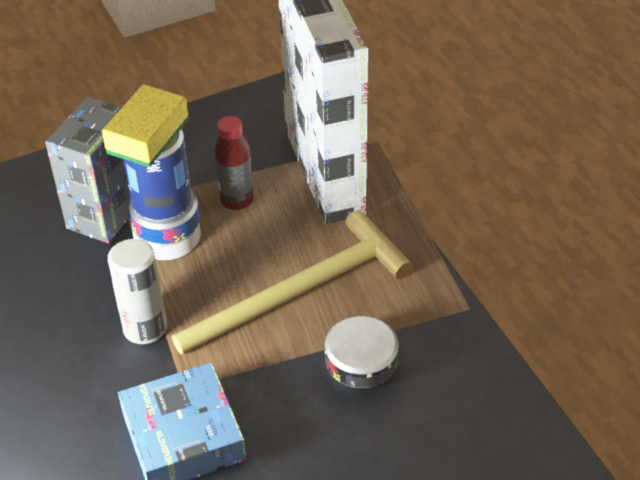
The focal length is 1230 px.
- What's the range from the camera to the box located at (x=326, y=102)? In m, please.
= 1.44
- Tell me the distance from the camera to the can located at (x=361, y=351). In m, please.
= 1.41
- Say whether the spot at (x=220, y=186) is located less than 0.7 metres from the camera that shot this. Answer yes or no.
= No
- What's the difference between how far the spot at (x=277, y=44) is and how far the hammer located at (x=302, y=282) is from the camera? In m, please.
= 1.52
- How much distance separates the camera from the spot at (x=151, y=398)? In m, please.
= 1.36
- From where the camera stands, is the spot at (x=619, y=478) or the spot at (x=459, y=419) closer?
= spot at (x=459, y=419)
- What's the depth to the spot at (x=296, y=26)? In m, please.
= 1.49
